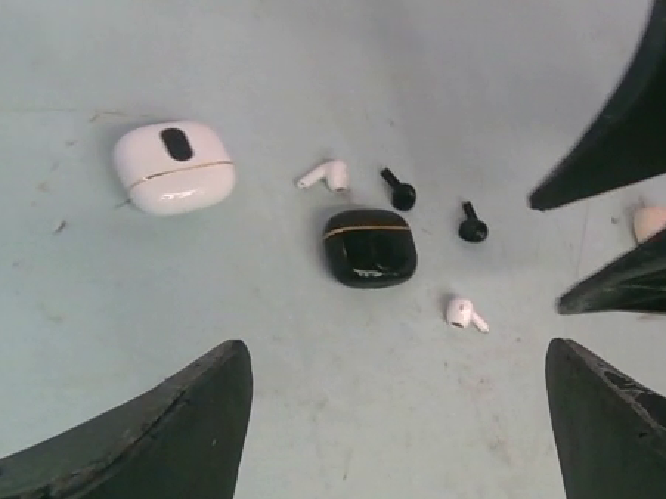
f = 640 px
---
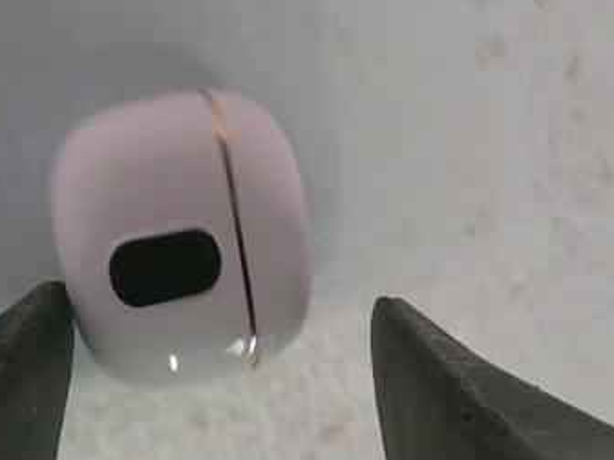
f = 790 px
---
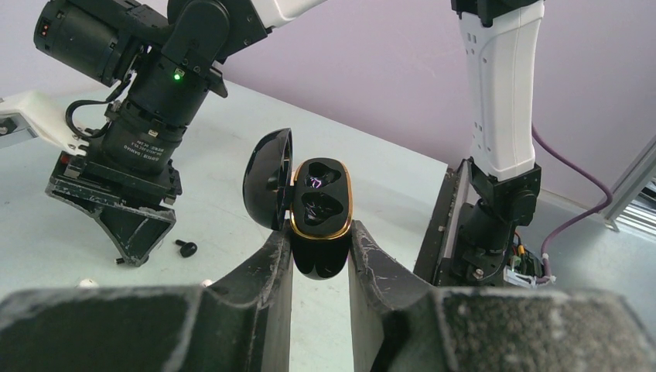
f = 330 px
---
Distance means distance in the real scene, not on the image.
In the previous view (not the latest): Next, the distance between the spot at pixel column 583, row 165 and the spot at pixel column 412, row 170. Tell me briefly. 4 cm or so.
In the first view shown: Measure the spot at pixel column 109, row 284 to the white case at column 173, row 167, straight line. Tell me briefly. Around 6 cm, point to point.
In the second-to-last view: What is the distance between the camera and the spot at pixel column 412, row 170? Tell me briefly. 17 cm or so.
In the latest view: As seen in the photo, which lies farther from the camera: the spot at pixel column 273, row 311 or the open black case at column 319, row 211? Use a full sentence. The open black case at column 319, row 211 is more distant.
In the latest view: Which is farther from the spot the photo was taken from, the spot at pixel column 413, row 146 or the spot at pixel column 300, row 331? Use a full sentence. The more distant is the spot at pixel column 413, row 146.
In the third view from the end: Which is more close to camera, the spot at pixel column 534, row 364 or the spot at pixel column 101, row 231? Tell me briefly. The spot at pixel column 101, row 231 is closer.
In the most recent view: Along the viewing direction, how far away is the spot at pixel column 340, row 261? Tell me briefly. Maybe 12 cm.
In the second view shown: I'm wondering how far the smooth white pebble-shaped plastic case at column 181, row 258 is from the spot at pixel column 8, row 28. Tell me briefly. Approximately 5 cm.
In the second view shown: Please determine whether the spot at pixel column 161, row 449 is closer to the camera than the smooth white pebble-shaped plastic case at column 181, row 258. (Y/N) N.
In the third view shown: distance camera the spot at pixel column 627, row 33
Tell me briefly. Roughly 56 cm.
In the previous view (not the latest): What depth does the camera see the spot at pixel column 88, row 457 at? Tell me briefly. 16 cm or so.
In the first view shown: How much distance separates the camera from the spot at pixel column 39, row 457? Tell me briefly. About 9 cm from the camera.
